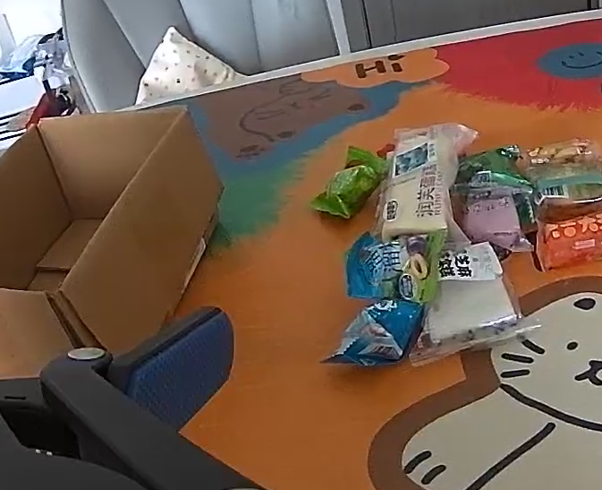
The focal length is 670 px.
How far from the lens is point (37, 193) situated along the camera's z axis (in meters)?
0.529

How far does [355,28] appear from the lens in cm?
214.9

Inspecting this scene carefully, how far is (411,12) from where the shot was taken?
2109 millimetres

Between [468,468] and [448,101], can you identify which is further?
[448,101]

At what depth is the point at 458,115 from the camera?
1.916 feet

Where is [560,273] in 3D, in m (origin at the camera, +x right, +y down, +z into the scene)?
(0.161, 0.020, 0.396)

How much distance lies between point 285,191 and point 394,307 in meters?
0.211

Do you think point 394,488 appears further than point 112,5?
No

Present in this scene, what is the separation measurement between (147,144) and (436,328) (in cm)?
27.0

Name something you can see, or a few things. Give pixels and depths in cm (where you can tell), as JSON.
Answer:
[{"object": "cardboard box", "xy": [65, 245]}, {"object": "snack packets", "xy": [468, 227], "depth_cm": 42.2}]

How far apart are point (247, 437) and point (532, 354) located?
0.542ft

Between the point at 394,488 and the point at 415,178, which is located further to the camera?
the point at 415,178

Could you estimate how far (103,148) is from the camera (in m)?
0.520

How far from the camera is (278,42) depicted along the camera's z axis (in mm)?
1163

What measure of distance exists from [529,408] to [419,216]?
0.132 m

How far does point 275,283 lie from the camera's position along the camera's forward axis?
46.1 centimetres

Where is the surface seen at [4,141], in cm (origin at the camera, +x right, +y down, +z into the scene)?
(-116.3, -35.2, 238.7)

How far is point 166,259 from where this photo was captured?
434mm
